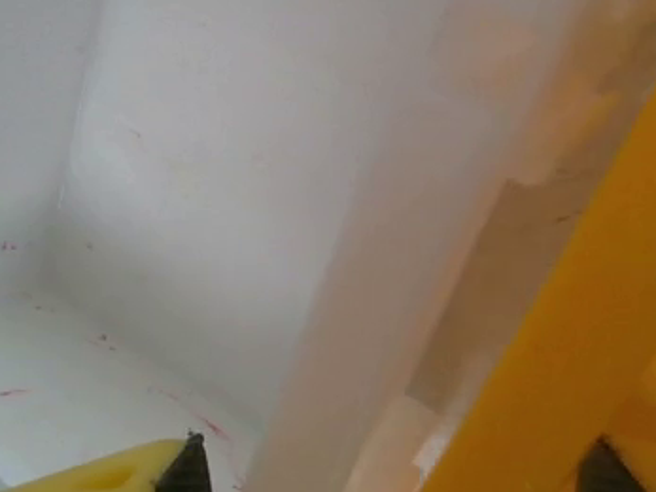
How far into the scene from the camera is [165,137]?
173 millimetres

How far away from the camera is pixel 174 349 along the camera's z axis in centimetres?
19.0

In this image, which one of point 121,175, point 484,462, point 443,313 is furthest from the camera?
point 121,175

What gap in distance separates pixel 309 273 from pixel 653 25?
3.40 inches

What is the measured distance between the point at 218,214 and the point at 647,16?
0.100 metres

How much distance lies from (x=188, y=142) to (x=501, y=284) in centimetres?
7.7

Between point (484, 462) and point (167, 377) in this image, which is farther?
point (167, 377)

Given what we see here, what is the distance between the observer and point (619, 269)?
78 mm

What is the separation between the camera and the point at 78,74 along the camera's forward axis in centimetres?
18.0

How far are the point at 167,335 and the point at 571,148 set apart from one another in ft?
0.362

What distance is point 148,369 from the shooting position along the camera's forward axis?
19.5 cm

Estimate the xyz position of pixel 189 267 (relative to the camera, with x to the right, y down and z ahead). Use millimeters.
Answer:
(-33, 5, 181)

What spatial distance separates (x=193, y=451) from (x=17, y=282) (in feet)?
0.457

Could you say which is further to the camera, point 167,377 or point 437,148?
point 167,377

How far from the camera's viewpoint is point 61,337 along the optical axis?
0.680 ft

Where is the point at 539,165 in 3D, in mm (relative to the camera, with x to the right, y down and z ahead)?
(39, -15, 133)

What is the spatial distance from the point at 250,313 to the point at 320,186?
38 mm

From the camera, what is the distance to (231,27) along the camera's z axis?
0.511 ft

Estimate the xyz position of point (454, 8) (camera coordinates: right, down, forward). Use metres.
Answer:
(0.023, -0.043, 0.132)

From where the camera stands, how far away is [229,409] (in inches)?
7.39

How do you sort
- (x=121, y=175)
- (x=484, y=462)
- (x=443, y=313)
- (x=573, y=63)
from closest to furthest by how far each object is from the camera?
(x=484, y=462) → (x=573, y=63) → (x=443, y=313) → (x=121, y=175)

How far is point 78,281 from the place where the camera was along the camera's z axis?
200 mm

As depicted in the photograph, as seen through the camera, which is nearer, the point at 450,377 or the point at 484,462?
the point at 484,462
